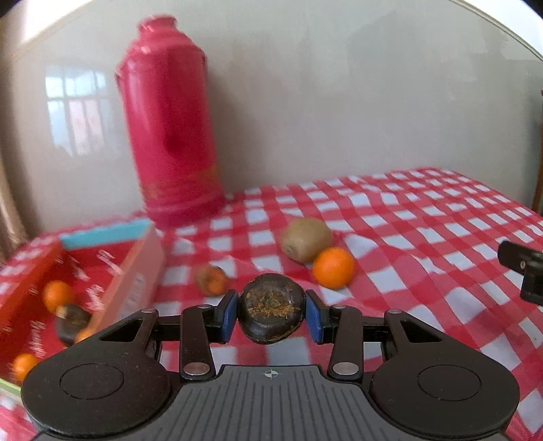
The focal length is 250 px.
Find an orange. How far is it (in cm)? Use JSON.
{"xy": [334, 268], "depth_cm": 21.7}
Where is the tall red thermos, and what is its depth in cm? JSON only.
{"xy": [169, 129], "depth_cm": 31.0}
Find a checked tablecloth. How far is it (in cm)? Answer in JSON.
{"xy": [424, 237], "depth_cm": 28.4}
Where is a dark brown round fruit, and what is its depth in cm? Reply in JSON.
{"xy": [271, 307], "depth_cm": 12.8}
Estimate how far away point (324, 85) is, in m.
0.453
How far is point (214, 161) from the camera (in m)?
0.404
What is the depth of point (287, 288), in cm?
13.6
